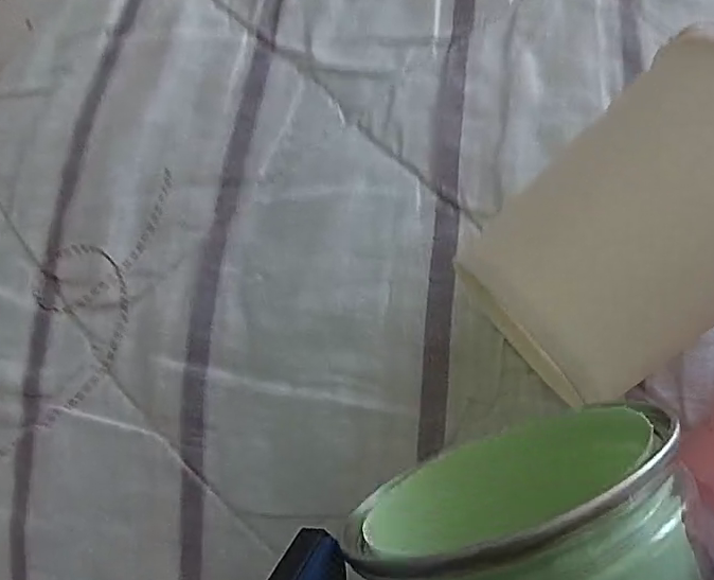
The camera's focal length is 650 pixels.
[INFO] distance from camera to the spot at pixel (245, 264): 0.198 metres
[INFO] lens-to-spot at pixel (547, 332) distance: 0.140 metres
[INFO] greater camera distance (the spot at pixel (413, 521), the spot at pixel (84, 300)): the spot at pixel (84, 300)
